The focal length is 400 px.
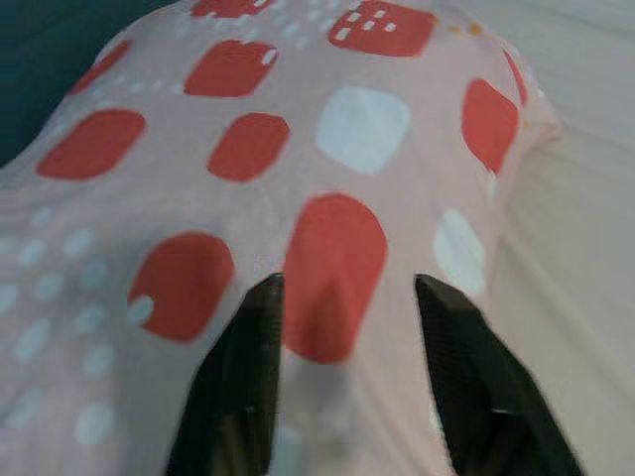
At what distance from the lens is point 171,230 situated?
0.619 feet

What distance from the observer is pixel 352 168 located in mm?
206

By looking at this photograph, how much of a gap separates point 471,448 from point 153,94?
0.249m

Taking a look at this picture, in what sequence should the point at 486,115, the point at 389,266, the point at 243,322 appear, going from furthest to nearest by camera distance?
the point at 486,115 → the point at 389,266 → the point at 243,322

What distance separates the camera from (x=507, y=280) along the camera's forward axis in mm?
330

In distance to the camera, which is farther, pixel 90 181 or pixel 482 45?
pixel 482 45

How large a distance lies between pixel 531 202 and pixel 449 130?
188 millimetres

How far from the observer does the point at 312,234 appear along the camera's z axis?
18.7 centimetres

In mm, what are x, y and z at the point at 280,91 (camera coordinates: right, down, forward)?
(-21, -82, 233)

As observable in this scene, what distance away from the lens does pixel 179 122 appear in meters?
0.229

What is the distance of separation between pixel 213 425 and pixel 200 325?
103mm

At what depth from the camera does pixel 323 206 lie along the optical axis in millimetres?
194

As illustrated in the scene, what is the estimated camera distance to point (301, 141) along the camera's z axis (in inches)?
8.33

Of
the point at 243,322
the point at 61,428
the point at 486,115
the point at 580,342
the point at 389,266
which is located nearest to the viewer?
the point at 243,322

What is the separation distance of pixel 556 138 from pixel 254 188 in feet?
1.205

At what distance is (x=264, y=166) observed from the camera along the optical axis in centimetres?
20.4

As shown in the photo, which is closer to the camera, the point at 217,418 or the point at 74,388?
the point at 217,418

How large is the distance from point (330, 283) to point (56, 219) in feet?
0.456

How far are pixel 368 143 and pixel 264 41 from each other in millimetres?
111

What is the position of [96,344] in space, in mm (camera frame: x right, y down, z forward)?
(-87, 44, 162)

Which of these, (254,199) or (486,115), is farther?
(486,115)

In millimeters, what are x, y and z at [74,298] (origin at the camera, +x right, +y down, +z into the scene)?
(-103, 27, 174)

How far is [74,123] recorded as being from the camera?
252mm
